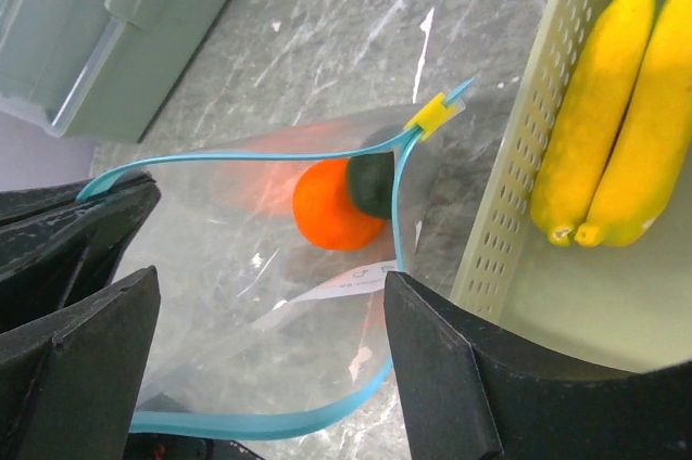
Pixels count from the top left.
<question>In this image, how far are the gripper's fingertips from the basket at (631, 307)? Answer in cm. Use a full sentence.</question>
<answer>The gap from the gripper tips to the basket at (631, 307) is around 26.2 centimetres.</answer>
